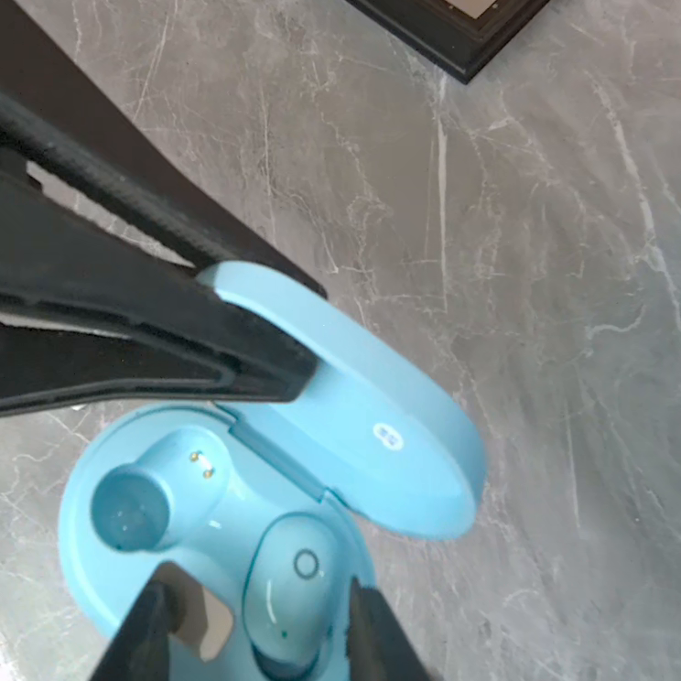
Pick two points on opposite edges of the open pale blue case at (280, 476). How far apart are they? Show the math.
Actual span ≈ 5.1 cm
Opposite edges: (184, 613), (377, 340)
Apparent span = sqrt((377 - 184)^2 + (613 - 340)^2) = 334 px
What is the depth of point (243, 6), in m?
0.474
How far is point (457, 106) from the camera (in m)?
0.430
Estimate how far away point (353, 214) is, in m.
0.400
